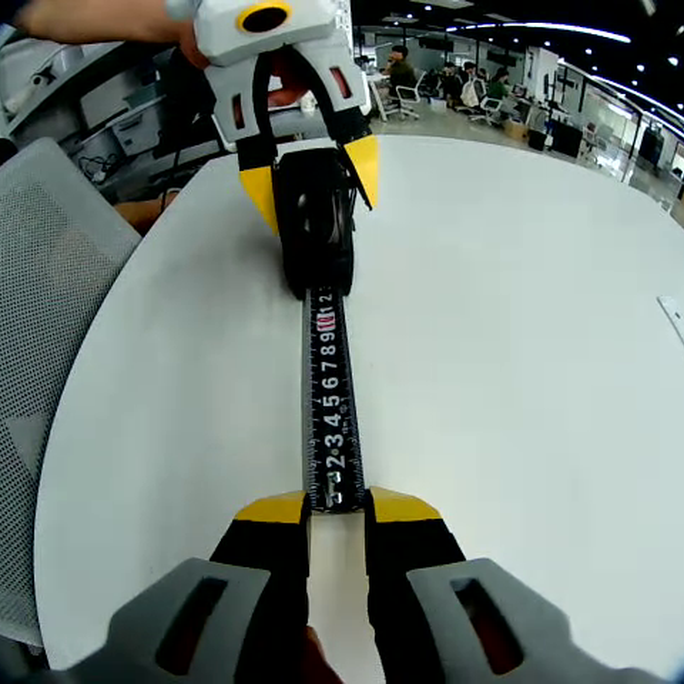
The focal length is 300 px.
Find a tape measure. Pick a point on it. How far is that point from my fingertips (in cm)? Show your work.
Where the fingertips would meet: pixel (339, 487), depth ≈ 12.5 cm
Tape measure: pixel (335, 483), depth ≈ 11.5 cm
Ahead = object depth - fingertip depth = 11.5 - 12.5 = -1.0 cm
Right of the fingertips ≈ -0.2 cm
Down from the fingertips ≈ -0.7 cm
Total distance = sqrt(ahead^2 + right^2 + down^2) = sqrt((-1.0)^2 + (-0.2)^2 + (-0.7)^2) = 1.2 cm
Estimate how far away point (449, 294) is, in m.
0.20
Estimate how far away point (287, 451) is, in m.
0.14
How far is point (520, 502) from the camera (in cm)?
11.4
